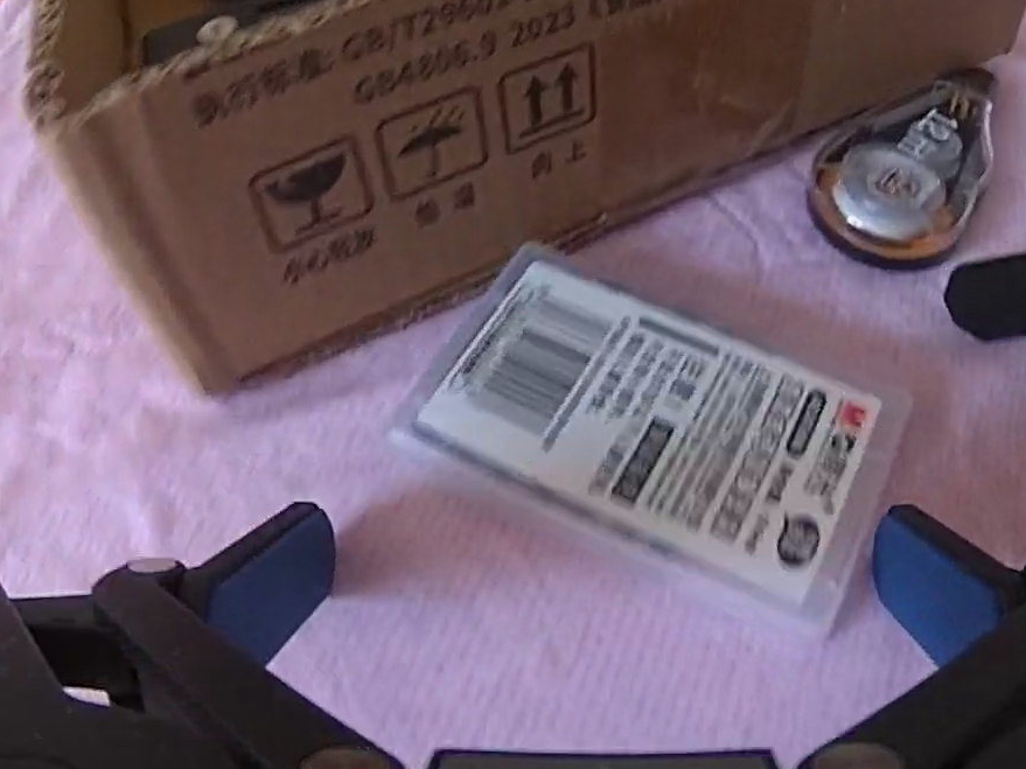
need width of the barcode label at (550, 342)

I'd estimate 19 millimetres.

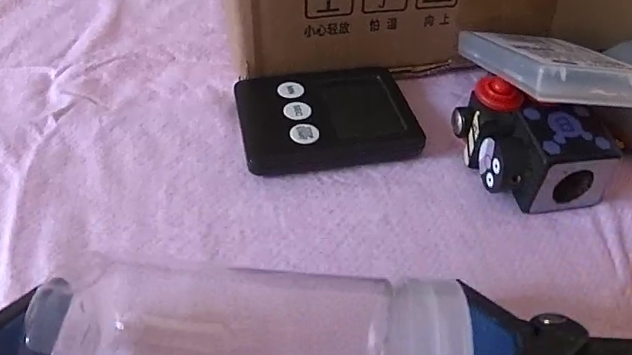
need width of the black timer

I'd estimate 67 millimetres.

